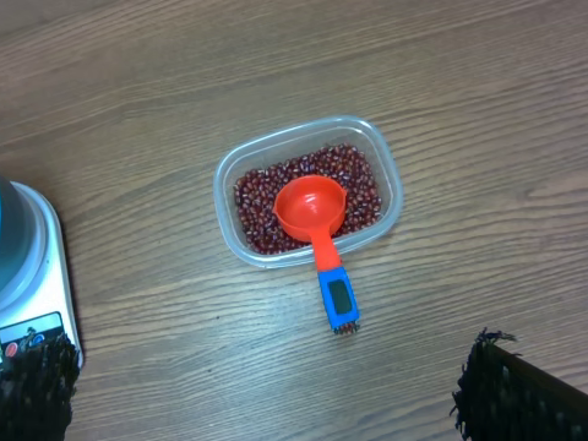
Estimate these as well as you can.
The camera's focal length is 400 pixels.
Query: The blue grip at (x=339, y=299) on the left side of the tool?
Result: No.
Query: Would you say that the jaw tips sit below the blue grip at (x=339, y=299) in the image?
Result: Yes.
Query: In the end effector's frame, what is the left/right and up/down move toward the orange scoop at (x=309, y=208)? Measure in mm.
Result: 31 mm to the right / 79 mm down.
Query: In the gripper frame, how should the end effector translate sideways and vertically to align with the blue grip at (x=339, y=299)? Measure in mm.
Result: 47 mm to the right / 106 mm down.
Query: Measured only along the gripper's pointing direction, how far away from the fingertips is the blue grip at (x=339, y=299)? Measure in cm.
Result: 17 cm.
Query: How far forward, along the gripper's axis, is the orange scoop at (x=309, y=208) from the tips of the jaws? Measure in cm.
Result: 28 cm.
